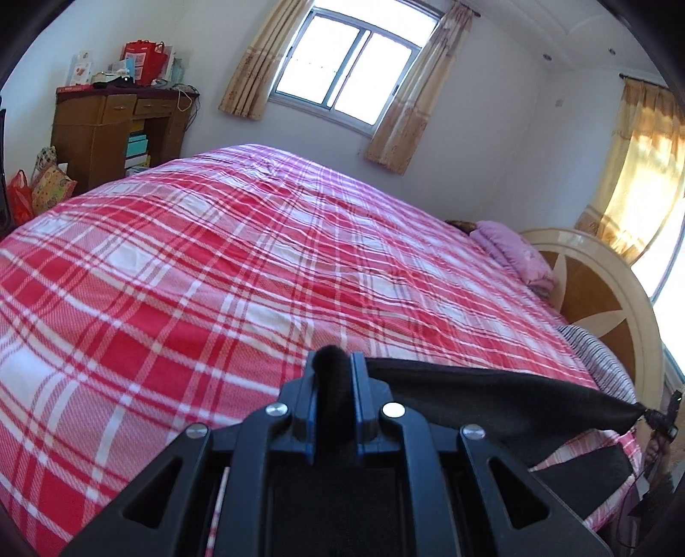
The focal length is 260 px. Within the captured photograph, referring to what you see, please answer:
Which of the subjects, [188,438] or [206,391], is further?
[206,391]

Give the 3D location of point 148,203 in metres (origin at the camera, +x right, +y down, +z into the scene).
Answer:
(-0.258, -0.122, 0.280)

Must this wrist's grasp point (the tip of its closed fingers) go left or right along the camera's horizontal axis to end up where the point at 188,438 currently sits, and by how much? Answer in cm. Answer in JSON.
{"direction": "left", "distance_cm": 4.2}

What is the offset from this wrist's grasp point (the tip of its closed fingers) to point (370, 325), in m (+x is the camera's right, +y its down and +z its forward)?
(0.043, 0.006, 0.185)

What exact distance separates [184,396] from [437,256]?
28.80 inches

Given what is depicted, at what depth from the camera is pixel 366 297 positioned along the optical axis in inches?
14.54

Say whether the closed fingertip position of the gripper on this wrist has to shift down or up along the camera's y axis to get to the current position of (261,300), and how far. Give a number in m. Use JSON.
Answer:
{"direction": "up", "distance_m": 0.026}

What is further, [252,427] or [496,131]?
[496,131]

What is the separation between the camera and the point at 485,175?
2.006 meters

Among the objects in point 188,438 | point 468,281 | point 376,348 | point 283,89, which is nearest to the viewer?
point 188,438

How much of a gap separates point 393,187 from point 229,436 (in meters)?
2.304

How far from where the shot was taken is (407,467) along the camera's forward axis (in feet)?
0.169

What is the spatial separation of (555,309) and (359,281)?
1.454m

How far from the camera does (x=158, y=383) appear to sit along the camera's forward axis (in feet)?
0.456

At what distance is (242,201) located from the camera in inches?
16.53

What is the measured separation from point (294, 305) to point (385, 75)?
91.64 inches

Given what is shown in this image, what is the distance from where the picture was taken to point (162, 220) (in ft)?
0.894

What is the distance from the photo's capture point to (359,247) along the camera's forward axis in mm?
509

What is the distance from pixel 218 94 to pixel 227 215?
2.110 metres

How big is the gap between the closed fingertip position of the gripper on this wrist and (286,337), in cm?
11.7

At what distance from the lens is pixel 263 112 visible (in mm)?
1697

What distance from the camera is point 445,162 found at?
196.0cm

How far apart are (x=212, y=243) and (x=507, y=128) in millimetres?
2744

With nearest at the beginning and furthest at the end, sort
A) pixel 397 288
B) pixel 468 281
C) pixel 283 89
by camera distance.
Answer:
pixel 397 288 < pixel 468 281 < pixel 283 89

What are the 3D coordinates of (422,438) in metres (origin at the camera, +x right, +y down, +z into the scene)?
(0.024, 0.040, 0.061)

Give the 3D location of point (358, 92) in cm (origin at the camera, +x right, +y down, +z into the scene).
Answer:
(20.0, -166.9, 172.2)

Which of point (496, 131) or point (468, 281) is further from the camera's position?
point (496, 131)
